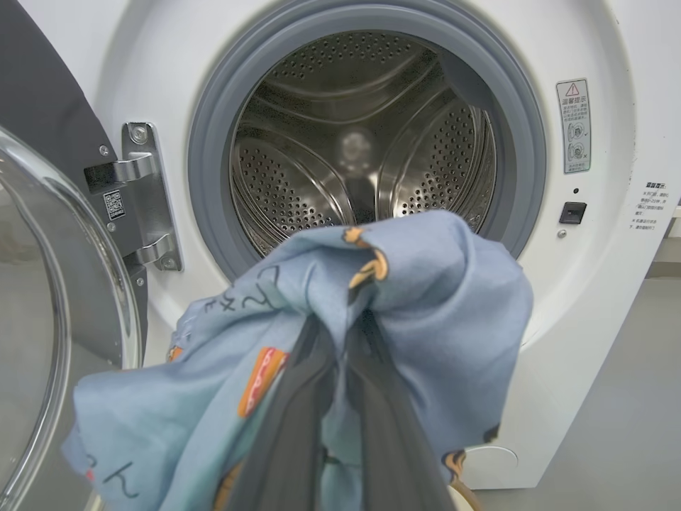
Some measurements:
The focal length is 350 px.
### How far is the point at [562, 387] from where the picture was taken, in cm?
It's about 43.1 cm away.

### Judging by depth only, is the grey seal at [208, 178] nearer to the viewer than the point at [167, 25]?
No.

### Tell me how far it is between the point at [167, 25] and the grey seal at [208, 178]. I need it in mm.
Close to 125 mm.

